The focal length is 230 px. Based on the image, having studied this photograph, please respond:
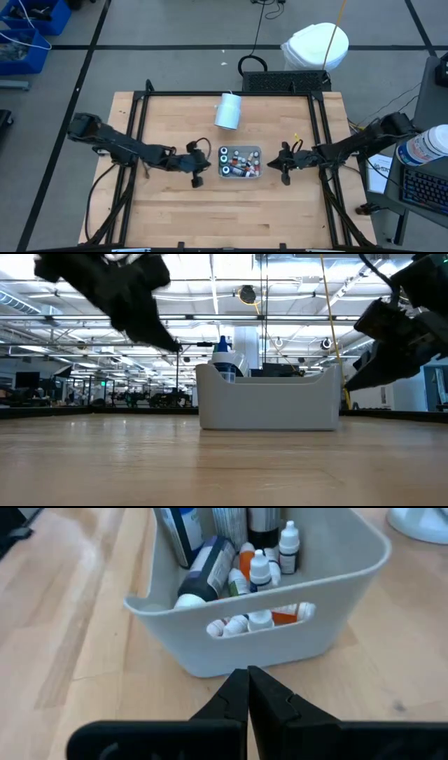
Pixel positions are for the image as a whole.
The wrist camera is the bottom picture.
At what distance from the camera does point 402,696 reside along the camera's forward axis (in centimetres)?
14.7

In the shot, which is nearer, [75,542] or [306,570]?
[306,570]

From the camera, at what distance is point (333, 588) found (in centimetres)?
11.0

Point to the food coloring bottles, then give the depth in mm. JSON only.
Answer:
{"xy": [259, 568], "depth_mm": 174}

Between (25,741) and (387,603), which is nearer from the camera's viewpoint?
(25,741)

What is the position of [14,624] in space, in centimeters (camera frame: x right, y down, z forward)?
(-23.4, -1.2, 25.0)

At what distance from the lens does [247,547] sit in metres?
0.22

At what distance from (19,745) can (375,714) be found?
0.816ft

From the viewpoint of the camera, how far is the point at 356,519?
137mm

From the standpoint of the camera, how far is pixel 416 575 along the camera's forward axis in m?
0.21

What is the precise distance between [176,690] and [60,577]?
0.803 feet

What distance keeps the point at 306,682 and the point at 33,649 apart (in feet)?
0.84

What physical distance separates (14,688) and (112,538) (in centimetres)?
23.8

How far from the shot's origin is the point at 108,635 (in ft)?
0.72

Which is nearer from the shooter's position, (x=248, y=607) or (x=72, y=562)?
(x=248, y=607)

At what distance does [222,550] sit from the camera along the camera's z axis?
0.692 feet

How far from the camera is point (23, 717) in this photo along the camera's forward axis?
179mm

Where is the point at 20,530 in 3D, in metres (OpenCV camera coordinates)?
(-0.352, -0.179, 0.389)
